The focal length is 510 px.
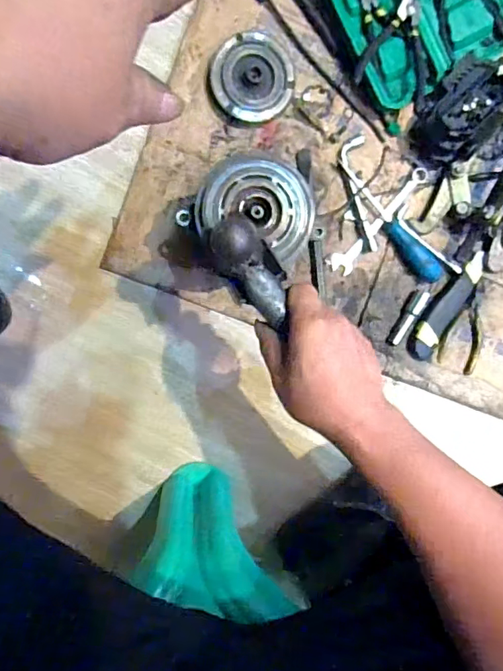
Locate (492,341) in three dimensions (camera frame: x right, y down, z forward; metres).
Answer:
(0.330, 0.008, 0.703)

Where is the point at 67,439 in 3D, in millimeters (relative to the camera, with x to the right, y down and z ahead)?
(-235, 134, 658)

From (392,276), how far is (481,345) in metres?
0.158

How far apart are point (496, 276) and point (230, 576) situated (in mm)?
513

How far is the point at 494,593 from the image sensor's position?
30.0 cm

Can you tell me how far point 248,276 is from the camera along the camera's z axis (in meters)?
0.403

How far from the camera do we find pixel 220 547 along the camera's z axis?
0.525 m

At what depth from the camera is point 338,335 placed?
377 mm

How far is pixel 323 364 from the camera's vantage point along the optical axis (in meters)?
0.366

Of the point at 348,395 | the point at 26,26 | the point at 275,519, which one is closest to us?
the point at 26,26

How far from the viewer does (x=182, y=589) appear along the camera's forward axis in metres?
0.486

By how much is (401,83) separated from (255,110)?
0.187 m

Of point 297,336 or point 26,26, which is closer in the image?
point 26,26

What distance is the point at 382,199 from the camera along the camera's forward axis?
671 millimetres

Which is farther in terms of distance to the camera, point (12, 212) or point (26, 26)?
point (12, 212)

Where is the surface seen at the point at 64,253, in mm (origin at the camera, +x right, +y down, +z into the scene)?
(-235, -103, 644)

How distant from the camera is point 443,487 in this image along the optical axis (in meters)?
0.331

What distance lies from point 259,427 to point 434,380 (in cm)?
24.6

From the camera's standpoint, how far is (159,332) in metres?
0.660

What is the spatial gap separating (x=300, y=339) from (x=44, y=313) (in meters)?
0.398

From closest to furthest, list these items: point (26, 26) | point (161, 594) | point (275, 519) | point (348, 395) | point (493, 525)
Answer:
point (26, 26)
point (493, 525)
point (348, 395)
point (161, 594)
point (275, 519)

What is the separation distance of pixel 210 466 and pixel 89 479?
158 millimetres

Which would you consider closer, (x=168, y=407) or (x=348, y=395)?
(x=348, y=395)
